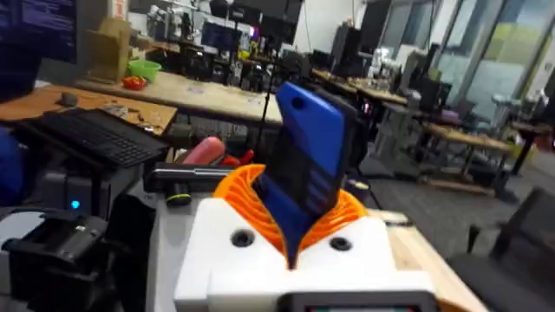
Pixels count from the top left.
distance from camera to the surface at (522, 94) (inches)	173.8
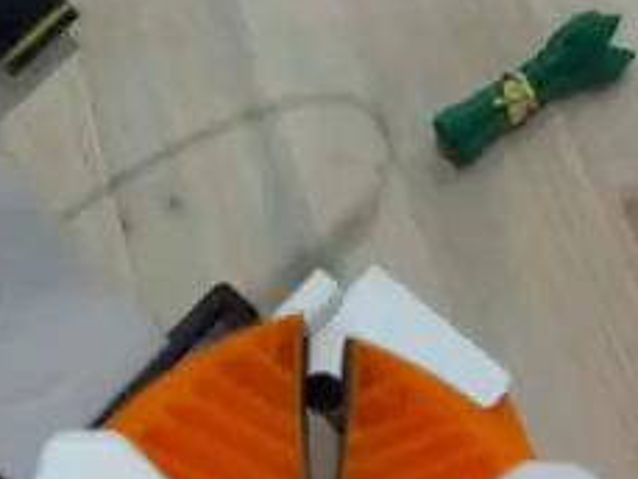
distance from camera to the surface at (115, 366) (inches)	10.4
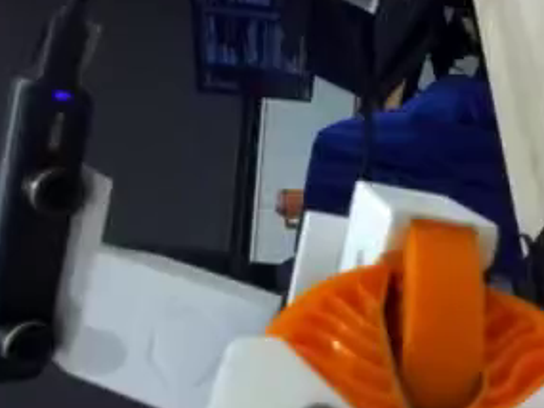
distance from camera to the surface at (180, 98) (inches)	64.6
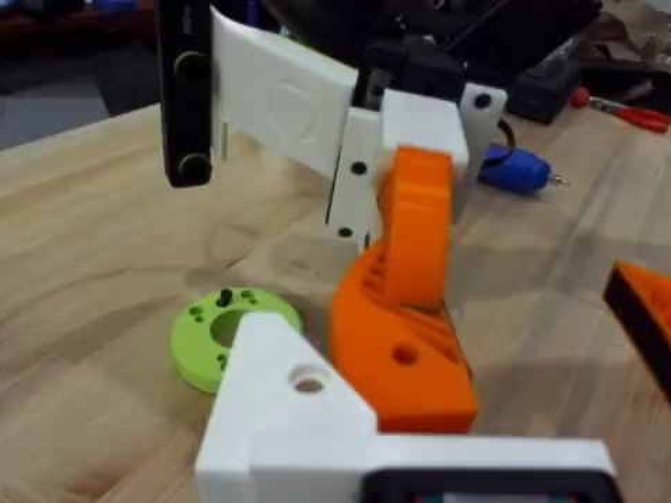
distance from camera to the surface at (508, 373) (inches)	14.5
